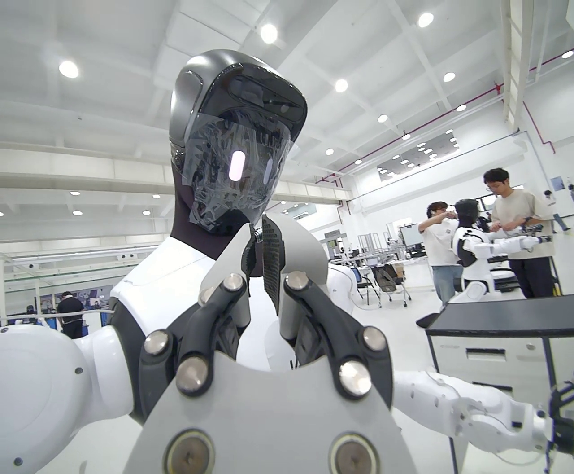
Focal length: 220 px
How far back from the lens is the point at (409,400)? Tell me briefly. In camera coordinates, the point at (409,400) has a depth of 42.0 centimetres.
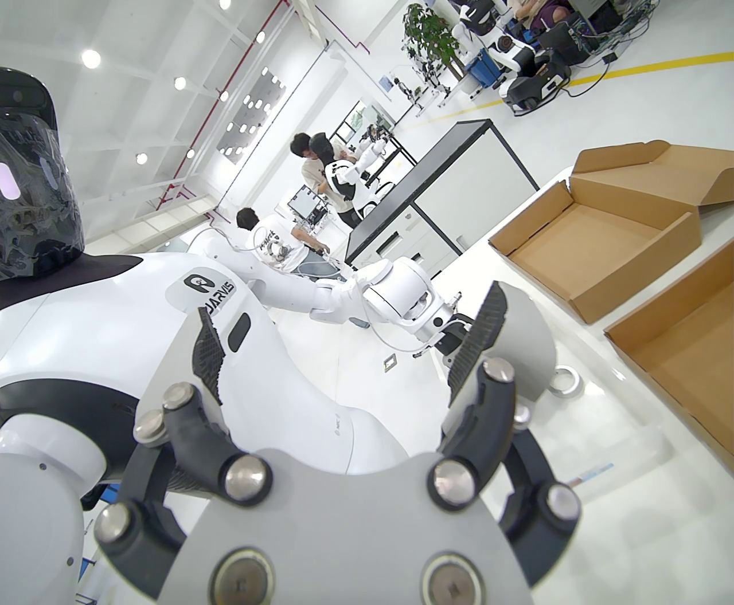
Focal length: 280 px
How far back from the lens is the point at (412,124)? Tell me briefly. In camera coordinates, the point at (412,124) has a depth of 453.2 centimetres.
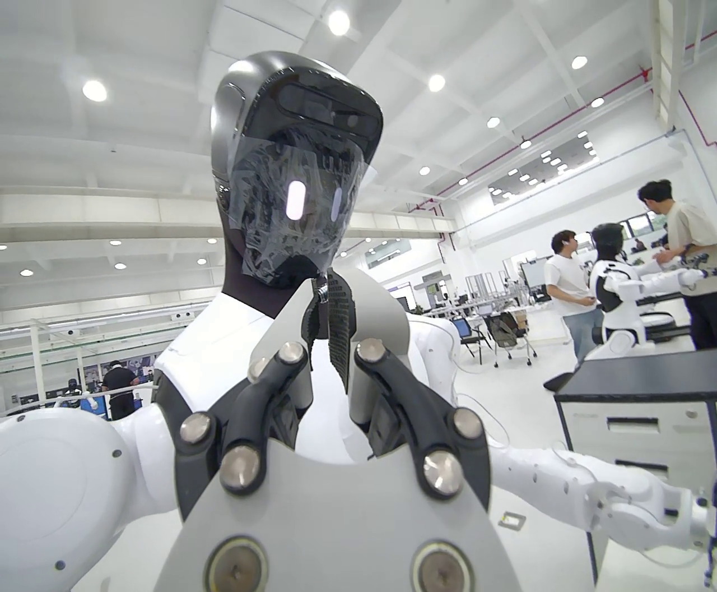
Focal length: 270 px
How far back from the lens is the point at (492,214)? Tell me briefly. In camera coordinates, the point at (492,214) has a depth of 577.9 centimetres.
